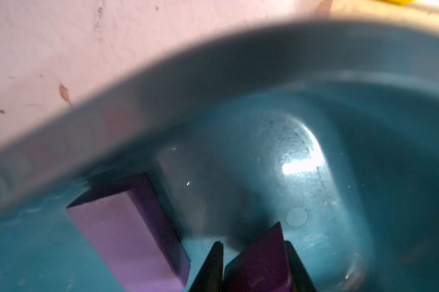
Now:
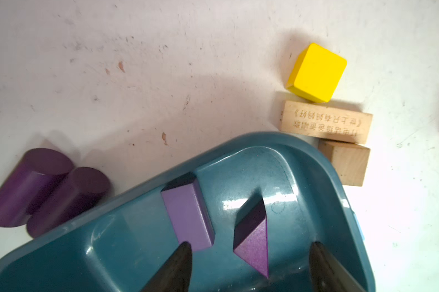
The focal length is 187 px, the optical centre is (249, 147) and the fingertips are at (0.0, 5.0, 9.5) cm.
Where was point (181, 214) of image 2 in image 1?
[116, 246]
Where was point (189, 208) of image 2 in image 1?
[130, 234]
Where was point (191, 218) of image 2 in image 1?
[136, 250]
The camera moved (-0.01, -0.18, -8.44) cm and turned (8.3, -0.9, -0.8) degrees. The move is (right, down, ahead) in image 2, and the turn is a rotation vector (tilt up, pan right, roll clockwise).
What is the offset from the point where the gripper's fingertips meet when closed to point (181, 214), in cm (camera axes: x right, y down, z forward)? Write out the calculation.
Match in image 1: (116, 246)
Lens distortion: small
Corrected for the turn = (116, 246) rotated by (-8.3, 0.9, 0.8) degrees = (107, 280)
Shift in x = 107 - 181 = -74 px
Pixels from centre = 107 - 249 = -142 px
Depth = (focal length * move right - pixels from centre * move ahead) / shift = (187 * (-0.01) - (-142) * (-8.44)) / (-74) = (-1.87 - 1198.48) / (-74) = -1200.35 / (-74) = 16.2 cm
Right of the camera ≈ -6.0 cm
Down from the camera ≈ 5.5 cm
From the fingertips = (right, down, depth) - fingertips = (-6.0, 5.5, 16.2) - (0.0, 5.0, 9.5) = (-6.0, 0.5, 6.7) cm
Between the fingers? no
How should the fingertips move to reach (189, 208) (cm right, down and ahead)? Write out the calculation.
Match in image 1: (130, 234)
Lens distortion: small
Corrected for the turn = (130, 234) rotated by (-8.3, 0.9, 0.8) degrees = (123, 267)
Shift in x = 123 - 189 = -66 px
Pixels from centre = 123 - 249 = -126 px
Depth = (focal length * move right - pixels from centre * move ahead) / shift = (187 * (-0.01) - (-126) * (-8.44)) / (-66) = (-1.87 - 1063.44) / (-66) = -1065.31 / (-66) = 16.1 cm
Right of the camera ≈ -5.2 cm
Down from the camera ≈ 4.9 cm
From the fingertips = (right, down, depth) - fingertips = (-5.2, 4.9, 16.1) - (0.0, 5.0, 9.5) = (-5.2, -0.1, 6.6) cm
Between the fingers? no
